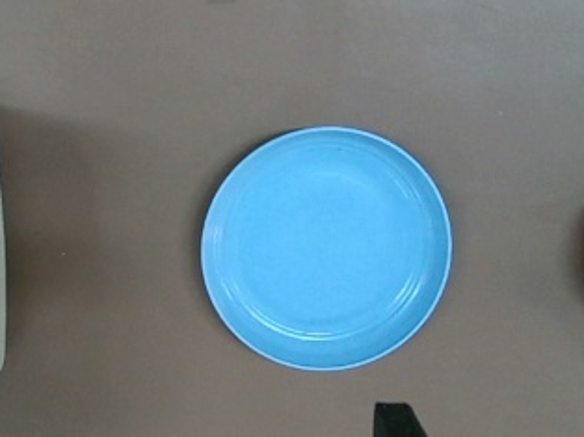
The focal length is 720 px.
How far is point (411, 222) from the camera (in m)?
0.579
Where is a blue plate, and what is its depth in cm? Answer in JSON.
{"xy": [326, 246], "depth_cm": 58.4}
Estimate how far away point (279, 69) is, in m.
0.572
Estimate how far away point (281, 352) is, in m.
0.585
